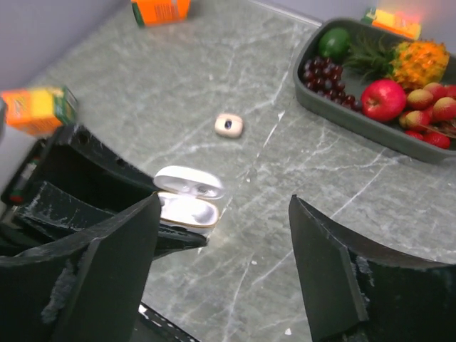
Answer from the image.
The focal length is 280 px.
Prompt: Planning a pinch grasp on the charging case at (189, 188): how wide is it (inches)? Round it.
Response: 2 inches

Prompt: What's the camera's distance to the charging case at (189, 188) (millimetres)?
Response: 216 millimetres

